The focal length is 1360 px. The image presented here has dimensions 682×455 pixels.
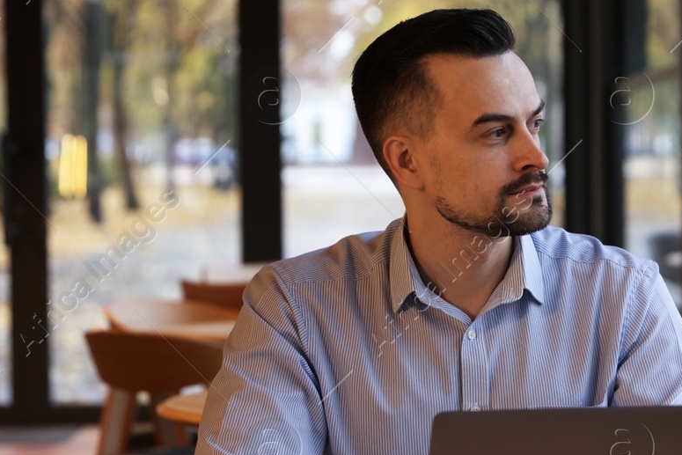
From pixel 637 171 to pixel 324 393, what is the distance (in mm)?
3838

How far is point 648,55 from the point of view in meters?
5.26

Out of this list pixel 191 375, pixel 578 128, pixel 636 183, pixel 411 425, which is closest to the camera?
pixel 411 425

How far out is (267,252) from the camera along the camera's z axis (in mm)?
6584

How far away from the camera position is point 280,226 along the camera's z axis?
658 cm

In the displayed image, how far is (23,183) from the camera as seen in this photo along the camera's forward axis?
6.56 m

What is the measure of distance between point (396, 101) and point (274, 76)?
467 centimetres

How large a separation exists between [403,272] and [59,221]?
495 cm

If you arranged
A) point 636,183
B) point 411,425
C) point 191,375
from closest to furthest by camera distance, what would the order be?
point 411,425
point 191,375
point 636,183

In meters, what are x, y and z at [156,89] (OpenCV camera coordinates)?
(-0.88, -0.66, 6.60)

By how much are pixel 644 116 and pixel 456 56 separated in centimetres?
356

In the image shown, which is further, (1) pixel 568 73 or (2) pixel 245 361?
(1) pixel 568 73

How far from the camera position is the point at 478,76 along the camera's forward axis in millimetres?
1806

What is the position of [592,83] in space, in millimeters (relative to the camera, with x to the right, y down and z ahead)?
(1127, -648, 6028)

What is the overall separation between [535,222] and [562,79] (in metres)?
4.89

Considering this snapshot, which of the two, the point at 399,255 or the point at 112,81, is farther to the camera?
the point at 112,81

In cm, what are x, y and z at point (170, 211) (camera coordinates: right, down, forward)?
(-81, -7, 658)

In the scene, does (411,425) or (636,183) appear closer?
(411,425)

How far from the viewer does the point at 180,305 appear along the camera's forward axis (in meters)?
4.35

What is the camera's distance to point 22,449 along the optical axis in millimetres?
6007

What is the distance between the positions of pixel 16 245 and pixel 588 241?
502cm

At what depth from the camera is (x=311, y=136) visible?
6.55 metres

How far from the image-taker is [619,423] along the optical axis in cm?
123
